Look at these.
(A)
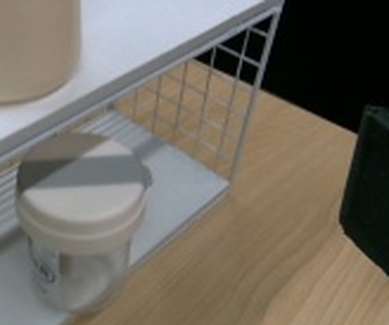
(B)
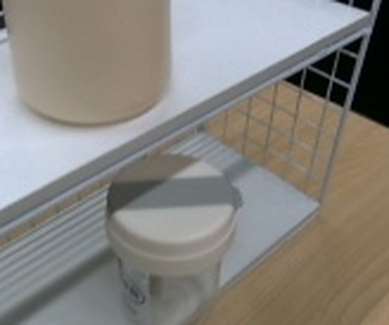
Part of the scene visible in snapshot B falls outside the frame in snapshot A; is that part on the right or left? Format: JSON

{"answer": "left"}

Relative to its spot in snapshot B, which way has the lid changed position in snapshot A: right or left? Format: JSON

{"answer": "left"}

